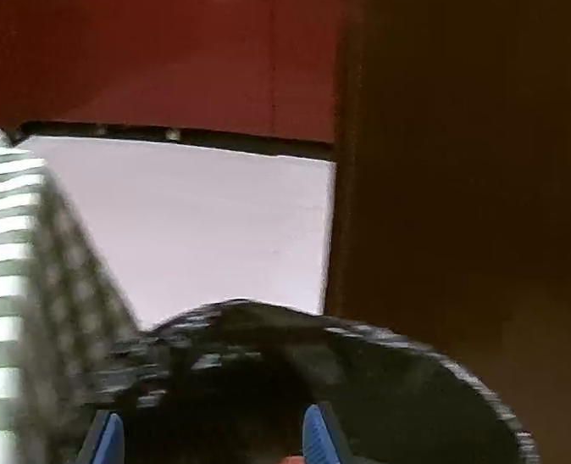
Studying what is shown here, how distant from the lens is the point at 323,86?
161.2cm

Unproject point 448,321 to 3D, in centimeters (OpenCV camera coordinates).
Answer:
(19.6, 10.1, 59.4)

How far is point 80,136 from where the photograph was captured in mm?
1962

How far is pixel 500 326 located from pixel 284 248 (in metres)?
0.789

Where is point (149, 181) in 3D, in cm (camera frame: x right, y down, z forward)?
(-42.8, -16.7, 161.8)

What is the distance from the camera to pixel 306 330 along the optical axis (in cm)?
28.5

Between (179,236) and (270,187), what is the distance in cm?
36.2

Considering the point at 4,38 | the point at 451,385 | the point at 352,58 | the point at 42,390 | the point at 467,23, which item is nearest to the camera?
the point at 42,390

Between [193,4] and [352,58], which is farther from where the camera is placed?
[193,4]

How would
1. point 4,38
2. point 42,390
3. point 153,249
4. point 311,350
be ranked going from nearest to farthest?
point 42,390
point 311,350
point 153,249
point 4,38

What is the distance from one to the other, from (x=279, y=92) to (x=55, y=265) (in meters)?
1.418

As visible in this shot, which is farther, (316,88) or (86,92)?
(86,92)

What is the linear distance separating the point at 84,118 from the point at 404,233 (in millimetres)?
1655

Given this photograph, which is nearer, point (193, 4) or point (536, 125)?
point (536, 125)

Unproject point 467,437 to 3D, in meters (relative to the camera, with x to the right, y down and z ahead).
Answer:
(0.099, 0.104, 0.247)

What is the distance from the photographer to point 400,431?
276mm

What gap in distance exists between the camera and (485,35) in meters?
0.429

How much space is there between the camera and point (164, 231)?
4.502 ft

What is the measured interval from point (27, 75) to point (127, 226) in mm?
942

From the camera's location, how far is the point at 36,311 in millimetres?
203

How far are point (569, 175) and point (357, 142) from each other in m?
0.220

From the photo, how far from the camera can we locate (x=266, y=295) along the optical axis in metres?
1.163

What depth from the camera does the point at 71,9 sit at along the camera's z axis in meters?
1.639
